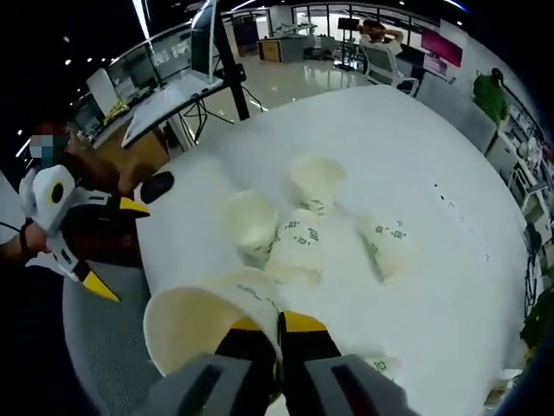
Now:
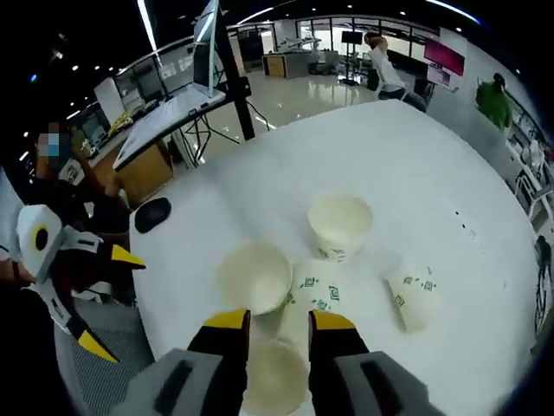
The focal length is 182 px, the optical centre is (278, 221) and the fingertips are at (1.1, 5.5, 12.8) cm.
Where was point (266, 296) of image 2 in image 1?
[256, 233]
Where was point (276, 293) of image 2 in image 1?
[265, 231]
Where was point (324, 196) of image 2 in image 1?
[306, 158]
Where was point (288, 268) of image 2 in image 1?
[274, 213]
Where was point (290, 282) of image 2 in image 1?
[276, 224]
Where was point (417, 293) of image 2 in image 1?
[388, 241]
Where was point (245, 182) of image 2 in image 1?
[241, 154]
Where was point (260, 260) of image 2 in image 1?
[251, 207]
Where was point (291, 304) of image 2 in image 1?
[277, 242]
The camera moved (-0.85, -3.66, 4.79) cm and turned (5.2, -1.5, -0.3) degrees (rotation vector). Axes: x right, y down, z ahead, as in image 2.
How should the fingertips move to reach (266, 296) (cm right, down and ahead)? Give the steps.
In image 1: (256, 233)
Lens distortion: too large to triangulate
Estimated depth ≈ 15.1 cm
Right of the camera ≈ -1.1 cm
Down from the camera ≈ 6.7 cm
From the fingertips = (right, down, depth) − fingertips = (-1.1, 6.7, 15.1) − (1.1, 5.5, 12.8) = (-2.2, 1.2, 2.3) cm
If I closed now, would that point be between the fingertips? no
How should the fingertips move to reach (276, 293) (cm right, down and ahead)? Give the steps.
In image 1: (265, 231)
Lens distortion: too large to triangulate
Estimated depth ≈ 15.1 cm
Right of the camera ≈ -0.2 cm
Down from the camera ≈ 6.3 cm
From the fingertips = (right, down, depth) − fingertips = (-0.2, 6.3, 15.1) − (1.1, 5.5, 12.8) = (-1.3, 0.8, 2.3) cm
If I closed now, would that point be between the fingertips? no
